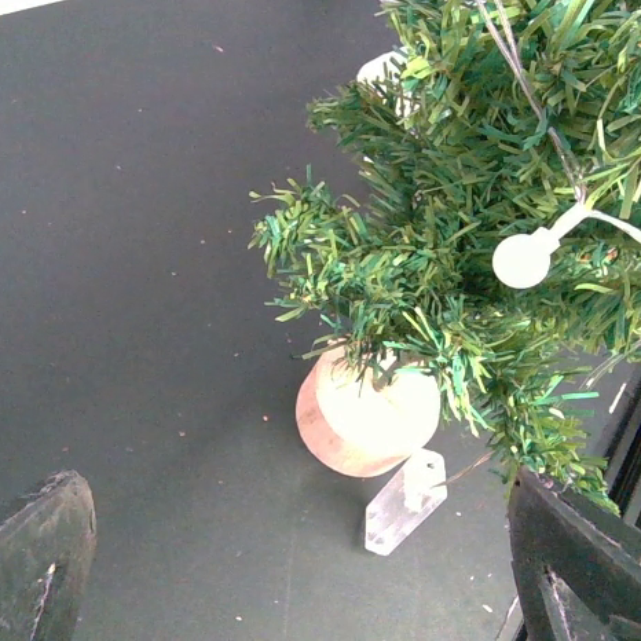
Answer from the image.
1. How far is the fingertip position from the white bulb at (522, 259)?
3.9 in
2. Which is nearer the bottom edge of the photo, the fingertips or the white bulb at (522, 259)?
the fingertips
